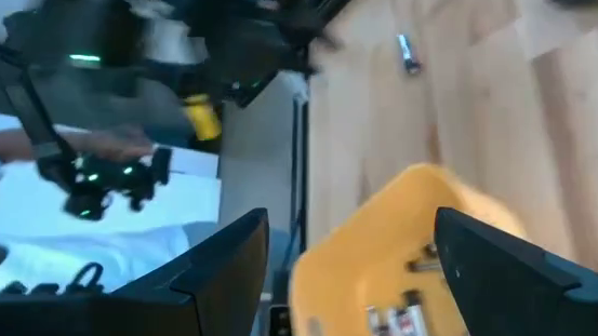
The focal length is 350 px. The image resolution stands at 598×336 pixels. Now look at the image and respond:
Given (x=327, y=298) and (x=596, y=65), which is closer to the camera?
(x=596, y=65)

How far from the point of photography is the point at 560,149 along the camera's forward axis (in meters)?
0.220

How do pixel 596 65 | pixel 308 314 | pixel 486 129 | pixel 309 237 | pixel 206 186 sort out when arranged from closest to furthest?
pixel 596 65 < pixel 486 129 < pixel 308 314 < pixel 309 237 < pixel 206 186

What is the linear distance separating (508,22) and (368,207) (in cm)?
18.9

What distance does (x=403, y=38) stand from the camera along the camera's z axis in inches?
14.73

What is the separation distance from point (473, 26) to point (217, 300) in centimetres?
32.3

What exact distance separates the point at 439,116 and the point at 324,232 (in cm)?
20.8

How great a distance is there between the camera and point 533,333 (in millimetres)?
62

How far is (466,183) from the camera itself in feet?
0.914

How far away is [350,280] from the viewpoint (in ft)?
1.160

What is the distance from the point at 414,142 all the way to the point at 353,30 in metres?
0.211

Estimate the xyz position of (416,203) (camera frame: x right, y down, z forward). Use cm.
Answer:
(9.0, 2.7, 26.1)

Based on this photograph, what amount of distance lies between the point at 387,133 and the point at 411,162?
51 millimetres

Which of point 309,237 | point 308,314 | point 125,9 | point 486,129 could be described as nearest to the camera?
point 125,9

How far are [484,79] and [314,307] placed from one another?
260 millimetres

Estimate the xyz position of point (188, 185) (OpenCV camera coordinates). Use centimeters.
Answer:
(-104.2, 16.3, 340.6)

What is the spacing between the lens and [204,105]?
313 millimetres

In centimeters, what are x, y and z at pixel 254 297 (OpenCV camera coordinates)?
(-1.1, 3.3, 9.1)

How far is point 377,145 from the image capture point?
383 millimetres

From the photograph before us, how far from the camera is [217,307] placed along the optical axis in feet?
0.222

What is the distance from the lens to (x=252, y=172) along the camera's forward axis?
9.112 feet

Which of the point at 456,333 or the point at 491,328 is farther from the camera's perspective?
the point at 456,333

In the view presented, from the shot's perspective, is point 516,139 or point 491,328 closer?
point 491,328
